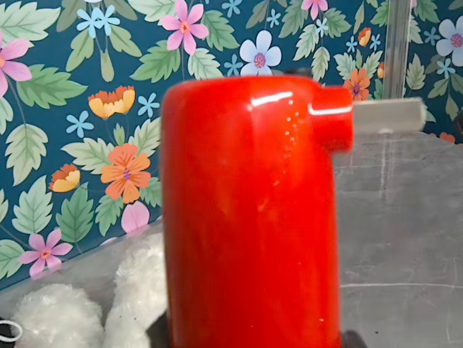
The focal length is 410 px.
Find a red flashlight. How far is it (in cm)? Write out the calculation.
Location: (250, 258)
Opposite edges: (167, 280), (338, 280)
Size in pixels = 338 - 167 = 171 px
Physical size ≈ 3.1 cm
Distance = focal length × physical size / size in pixels = 410 × 3.1 / 171 = 7.4 cm
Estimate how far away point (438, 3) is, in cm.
79.4
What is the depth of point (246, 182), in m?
0.07
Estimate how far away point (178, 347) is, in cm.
7.6
